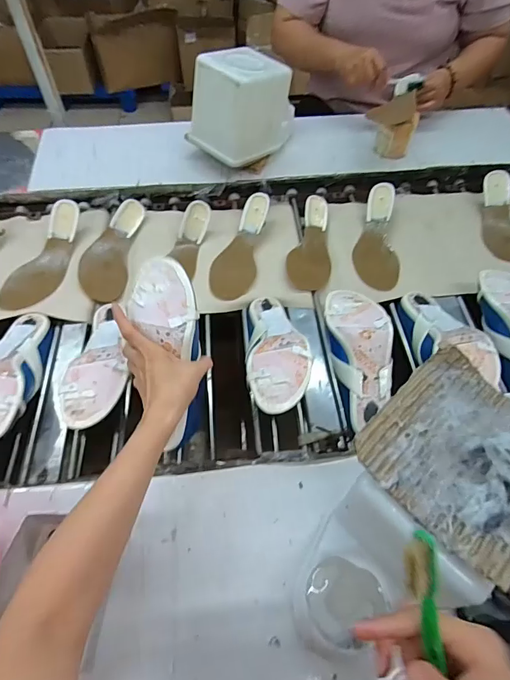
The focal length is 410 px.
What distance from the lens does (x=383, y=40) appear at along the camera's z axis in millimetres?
1028

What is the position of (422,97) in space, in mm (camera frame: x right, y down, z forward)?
(386, -560, 947)

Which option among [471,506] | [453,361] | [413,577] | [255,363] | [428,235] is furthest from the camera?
[428,235]

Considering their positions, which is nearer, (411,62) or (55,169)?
(55,169)

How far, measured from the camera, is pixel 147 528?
49.5 centimetres

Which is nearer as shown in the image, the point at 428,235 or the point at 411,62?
the point at 428,235

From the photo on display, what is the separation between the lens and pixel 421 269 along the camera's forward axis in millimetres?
838

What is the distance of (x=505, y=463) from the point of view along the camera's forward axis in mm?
343

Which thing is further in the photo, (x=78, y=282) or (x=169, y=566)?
(x=78, y=282)

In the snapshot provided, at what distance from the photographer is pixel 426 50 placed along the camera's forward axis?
1.029m

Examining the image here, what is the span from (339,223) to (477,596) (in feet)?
2.337

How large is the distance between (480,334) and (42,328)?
696 mm

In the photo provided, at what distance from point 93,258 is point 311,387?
0.487 meters

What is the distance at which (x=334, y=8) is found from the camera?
101.8cm

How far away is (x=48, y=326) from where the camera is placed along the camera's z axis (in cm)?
69.8

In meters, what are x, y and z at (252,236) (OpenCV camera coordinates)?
(-0.005, -0.212, 0.839)

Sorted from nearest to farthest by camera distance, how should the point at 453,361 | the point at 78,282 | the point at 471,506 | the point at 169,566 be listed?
the point at 471,506 → the point at 453,361 → the point at 169,566 → the point at 78,282

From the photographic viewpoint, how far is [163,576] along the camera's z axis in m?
0.466

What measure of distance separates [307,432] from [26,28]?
1.016 metres

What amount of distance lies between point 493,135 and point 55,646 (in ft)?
4.291

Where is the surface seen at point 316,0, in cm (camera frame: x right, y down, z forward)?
(15.3, -84.1, 101.8)

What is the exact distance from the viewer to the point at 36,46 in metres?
0.909

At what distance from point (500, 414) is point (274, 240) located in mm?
547
